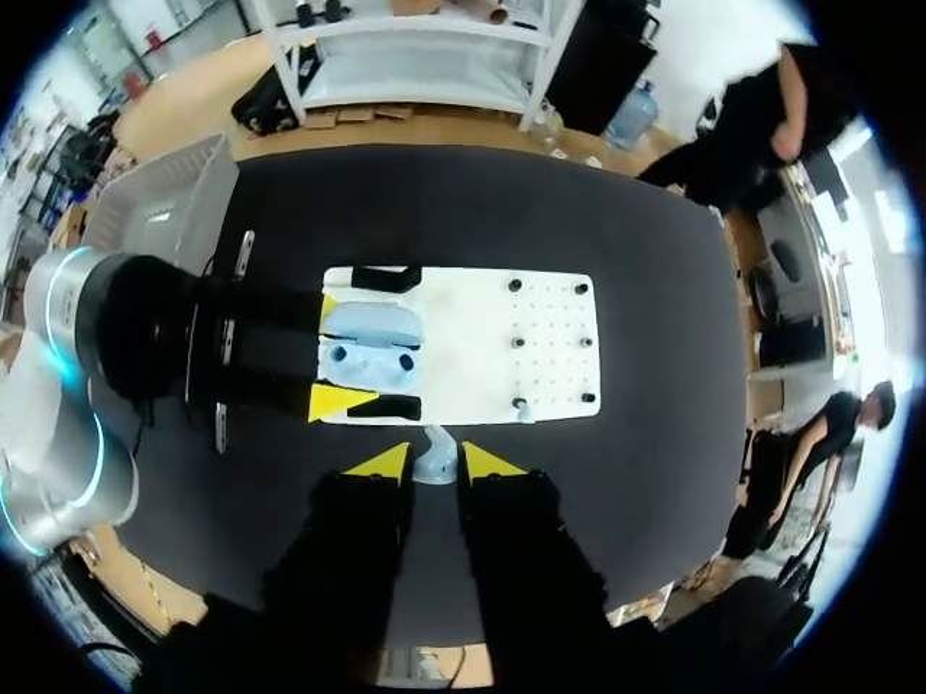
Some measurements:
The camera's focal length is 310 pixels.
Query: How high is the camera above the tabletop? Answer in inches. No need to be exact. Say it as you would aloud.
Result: Twelve inches.
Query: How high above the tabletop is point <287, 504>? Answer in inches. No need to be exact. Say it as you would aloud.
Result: Zero inches.
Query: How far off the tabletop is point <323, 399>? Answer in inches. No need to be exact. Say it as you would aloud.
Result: Six inches.
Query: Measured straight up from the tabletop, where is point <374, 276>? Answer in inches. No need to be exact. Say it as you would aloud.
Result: One inch.
